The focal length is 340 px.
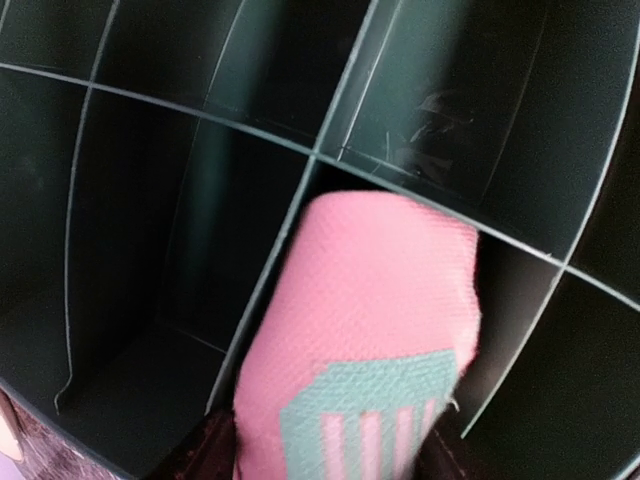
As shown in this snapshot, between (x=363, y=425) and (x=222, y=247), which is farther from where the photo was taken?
(x=222, y=247)

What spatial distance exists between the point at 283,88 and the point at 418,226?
0.086 m

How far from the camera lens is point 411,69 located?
4.55 inches

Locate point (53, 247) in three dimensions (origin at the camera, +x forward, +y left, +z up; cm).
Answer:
(13.2, 12.4, -0.3)

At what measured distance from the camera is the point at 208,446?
0.069m

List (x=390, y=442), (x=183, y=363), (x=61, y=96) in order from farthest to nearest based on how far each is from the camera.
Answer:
(x=183, y=363) → (x=61, y=96) → (x=390, y=442)

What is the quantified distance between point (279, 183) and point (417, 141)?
0.187 ft

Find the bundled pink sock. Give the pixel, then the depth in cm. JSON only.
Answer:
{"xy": [371, 299], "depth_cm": 6.8}

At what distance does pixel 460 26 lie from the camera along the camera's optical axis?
107 mm

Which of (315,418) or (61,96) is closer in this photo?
(315,418)

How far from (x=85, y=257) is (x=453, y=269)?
0.359 ft

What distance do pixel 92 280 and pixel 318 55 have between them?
4.65 inches

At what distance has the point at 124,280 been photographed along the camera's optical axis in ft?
0.412

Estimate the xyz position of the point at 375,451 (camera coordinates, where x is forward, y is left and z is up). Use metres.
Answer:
(0.065, -0.014, -0.046)

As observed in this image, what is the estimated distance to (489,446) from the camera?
0.431 feet

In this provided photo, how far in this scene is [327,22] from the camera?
0.114m

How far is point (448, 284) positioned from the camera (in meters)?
0.070

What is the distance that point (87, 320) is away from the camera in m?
0.106
